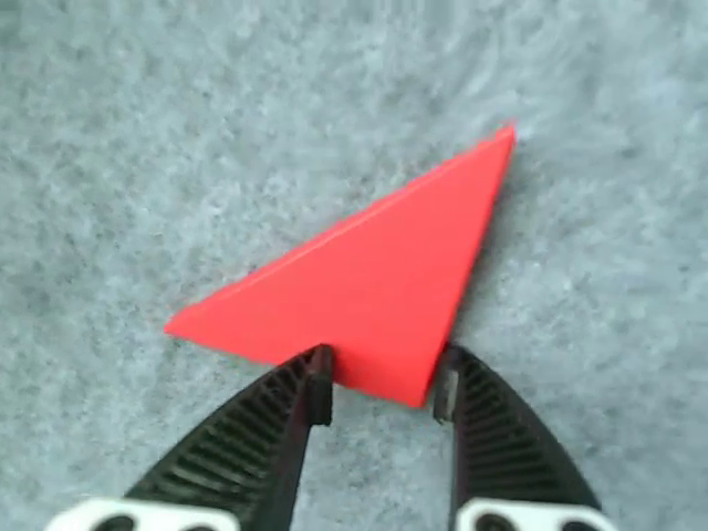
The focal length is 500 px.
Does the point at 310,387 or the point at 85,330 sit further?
the point at 85,330

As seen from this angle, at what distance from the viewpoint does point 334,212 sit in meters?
0.119

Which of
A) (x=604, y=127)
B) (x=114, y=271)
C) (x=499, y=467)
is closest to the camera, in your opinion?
(x=499, y=467)

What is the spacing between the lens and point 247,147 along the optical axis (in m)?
0.119

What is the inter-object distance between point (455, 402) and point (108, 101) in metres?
0.107

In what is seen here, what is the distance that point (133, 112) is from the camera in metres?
0.121

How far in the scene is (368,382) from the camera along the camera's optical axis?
0.388 feet

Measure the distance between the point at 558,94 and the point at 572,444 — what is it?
0.274ft

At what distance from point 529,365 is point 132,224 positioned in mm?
105

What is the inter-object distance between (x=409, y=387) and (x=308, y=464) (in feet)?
0.136

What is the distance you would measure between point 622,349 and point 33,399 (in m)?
0.160

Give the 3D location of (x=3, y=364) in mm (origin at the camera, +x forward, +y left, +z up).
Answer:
(143, 104, -28)

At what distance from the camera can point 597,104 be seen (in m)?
0.106

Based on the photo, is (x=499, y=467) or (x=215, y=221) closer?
(x=499, y=467)

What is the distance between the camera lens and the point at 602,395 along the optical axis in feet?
0.396

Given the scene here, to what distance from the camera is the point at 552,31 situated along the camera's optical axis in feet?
0.339

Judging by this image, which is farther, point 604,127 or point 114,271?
point 114,271

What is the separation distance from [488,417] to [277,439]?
4.1 cm

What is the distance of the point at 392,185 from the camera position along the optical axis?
4.56 inches

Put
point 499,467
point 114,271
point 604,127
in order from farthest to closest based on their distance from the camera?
point 114,271 > point 604,127 > point 499,467

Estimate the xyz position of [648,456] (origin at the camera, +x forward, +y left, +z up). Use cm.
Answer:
(12.3, -6.9, -4.7)

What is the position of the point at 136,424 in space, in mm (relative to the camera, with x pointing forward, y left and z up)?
(141, 65, -45)

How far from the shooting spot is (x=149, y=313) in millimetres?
133
